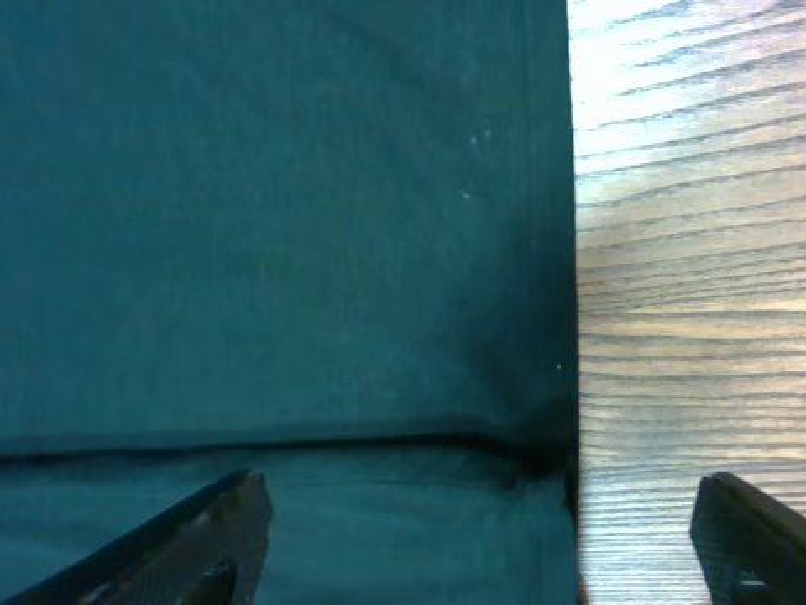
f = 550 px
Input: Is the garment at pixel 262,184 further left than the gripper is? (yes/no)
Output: Yes
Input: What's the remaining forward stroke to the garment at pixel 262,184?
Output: 17.3cm
